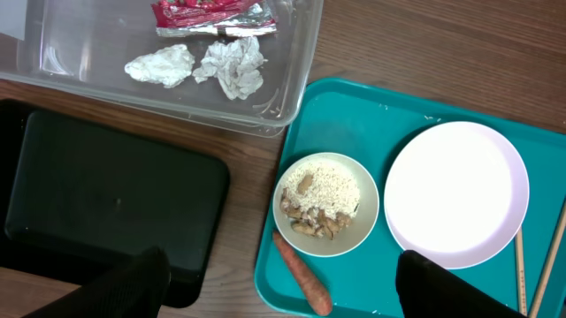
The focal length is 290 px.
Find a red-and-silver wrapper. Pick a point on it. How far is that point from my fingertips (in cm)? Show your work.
Where the fingertips would meet: at (281, 261), depth: about 9.5 cm
Red-and-silver wrapper: at (233, 18), depth: about 30.7 cm
Ahead = object depth - fingertip depth = 30.7 - 9.5 = 21.2 cm
Right of the fingertips: about -5.4 cm
Down from the fingertips: about -18.6 cm
Straight-line distance = sqrt(ahead^2 + right^2 + down^2) = sqrt(21.2^2 + (-5.4)^2 + (-18.6)^2) = 28.7 cm
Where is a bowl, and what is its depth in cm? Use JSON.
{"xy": [321, 247], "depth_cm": 33.9}
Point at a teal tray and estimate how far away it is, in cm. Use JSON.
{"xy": [358, 120], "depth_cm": 36.1}
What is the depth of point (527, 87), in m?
0.369
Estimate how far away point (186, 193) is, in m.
0.359
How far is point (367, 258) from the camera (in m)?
0.378
